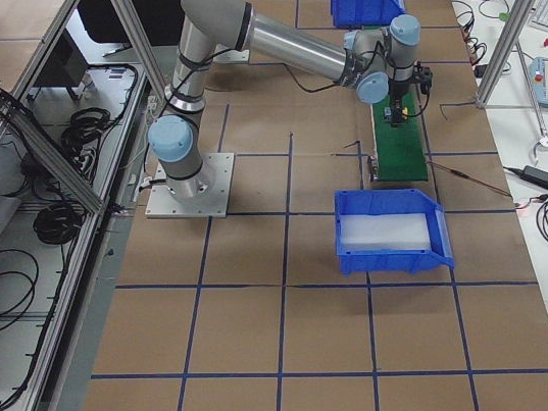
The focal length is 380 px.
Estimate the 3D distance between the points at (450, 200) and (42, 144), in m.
1.646
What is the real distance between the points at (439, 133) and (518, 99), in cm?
46.4
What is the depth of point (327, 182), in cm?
124.2
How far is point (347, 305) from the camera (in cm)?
103.5
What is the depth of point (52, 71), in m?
2.195
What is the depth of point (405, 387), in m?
0.929
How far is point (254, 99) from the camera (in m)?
1.442
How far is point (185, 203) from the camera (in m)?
1.188
